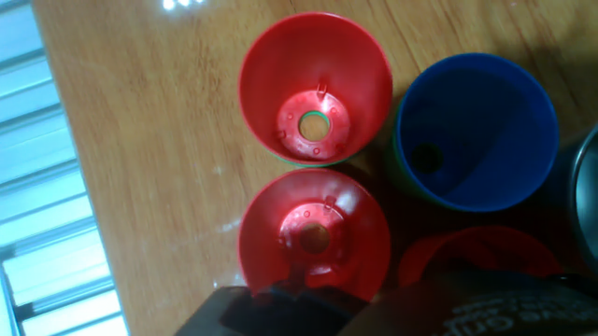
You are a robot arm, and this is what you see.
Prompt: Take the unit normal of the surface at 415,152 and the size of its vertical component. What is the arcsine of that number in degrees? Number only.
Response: 77

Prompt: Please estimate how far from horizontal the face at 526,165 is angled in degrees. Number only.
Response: 87

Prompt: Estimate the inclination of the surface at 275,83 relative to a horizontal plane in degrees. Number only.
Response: 84

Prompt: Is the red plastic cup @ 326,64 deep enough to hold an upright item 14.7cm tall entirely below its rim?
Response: no

